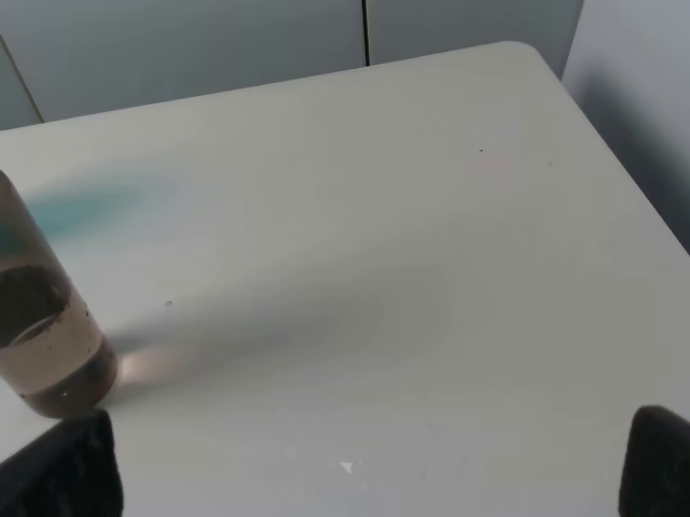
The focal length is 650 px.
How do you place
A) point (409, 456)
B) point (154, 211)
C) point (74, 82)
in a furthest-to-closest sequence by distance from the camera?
1. point (74, 82)
2. point (154, 211)
3. point (409, 456)

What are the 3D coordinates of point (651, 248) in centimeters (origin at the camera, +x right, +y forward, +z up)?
(21.5, 46.9, 0.8)

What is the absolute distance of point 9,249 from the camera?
12.76 inches

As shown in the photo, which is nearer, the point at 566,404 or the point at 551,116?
the point at 566,404

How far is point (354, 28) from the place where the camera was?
73.6 centimetres

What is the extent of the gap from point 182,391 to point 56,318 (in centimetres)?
9.3

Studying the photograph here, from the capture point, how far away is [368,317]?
0.45 meters

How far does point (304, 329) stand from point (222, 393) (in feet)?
0.23

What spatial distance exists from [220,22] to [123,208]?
281mm

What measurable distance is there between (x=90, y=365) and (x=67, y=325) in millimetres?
37

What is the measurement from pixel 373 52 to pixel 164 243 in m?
0.38

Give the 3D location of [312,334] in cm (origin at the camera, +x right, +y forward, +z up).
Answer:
(-2.4, 44.1, -5.0)

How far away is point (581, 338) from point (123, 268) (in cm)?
32.7

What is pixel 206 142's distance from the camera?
0.59 meters

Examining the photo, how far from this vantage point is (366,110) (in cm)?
60.9

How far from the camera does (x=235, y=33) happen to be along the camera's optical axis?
72.5 centimetres

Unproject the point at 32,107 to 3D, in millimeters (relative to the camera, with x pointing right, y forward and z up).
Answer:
(-363, 766, 177)

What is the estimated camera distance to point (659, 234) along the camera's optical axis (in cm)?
47.8

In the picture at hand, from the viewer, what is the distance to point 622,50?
0.67 meters

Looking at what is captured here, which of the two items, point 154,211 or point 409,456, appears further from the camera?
point 154,211

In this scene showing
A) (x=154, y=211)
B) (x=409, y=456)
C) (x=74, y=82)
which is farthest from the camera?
(x=74, y=82)

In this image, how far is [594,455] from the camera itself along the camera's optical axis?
0.37 meters
